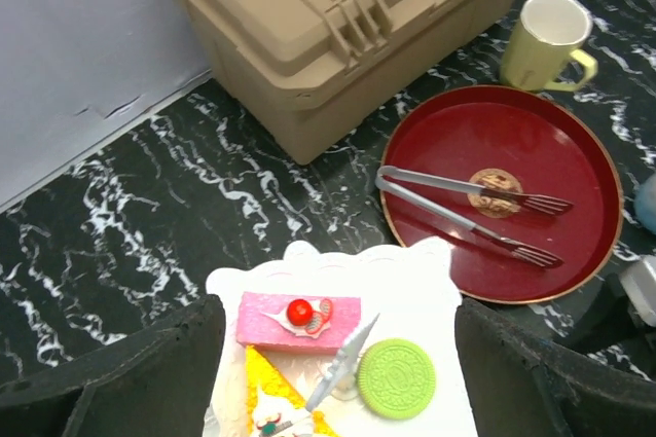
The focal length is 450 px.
If you trim the photo inward from its left edge, which gets cut off first, the green round cookie or the pink cake?
A. the pink cake B. the green round cookie

A

If a bug swapped left and right in a detector, which object would it wrongly call the left one, the pink cake or the green round cookie?
A. the pink cake B. the green round cookie

B

